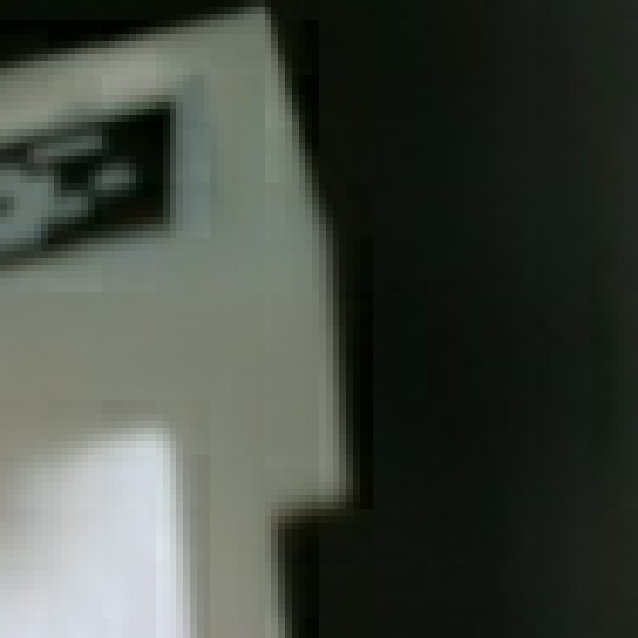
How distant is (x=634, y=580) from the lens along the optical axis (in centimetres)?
10.6

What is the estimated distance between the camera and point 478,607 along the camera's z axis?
10.5cm

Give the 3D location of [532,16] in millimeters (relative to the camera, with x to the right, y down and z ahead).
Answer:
(19, -15, 95)

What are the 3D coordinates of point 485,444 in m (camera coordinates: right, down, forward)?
(0.016, 0.007, 0.102)

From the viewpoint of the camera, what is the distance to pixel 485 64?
0.095 m

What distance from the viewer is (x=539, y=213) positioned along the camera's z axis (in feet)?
0.323

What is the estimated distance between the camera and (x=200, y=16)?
9.2 cm

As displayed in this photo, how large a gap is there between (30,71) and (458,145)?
3.8cm

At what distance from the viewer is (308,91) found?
9.4 centimetres

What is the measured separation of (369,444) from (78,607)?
2.8 centimetres

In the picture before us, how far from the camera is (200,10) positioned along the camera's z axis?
0.301 ft

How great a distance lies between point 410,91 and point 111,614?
0.039m

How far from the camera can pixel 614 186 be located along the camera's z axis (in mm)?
99

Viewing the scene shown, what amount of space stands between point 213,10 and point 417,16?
0.059ft

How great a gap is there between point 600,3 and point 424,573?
1.34 inches

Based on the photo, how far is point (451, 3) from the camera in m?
0.094

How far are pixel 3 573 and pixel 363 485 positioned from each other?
3.3cm

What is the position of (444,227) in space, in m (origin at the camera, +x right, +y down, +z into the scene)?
(0.011, -0.005, 0.098)
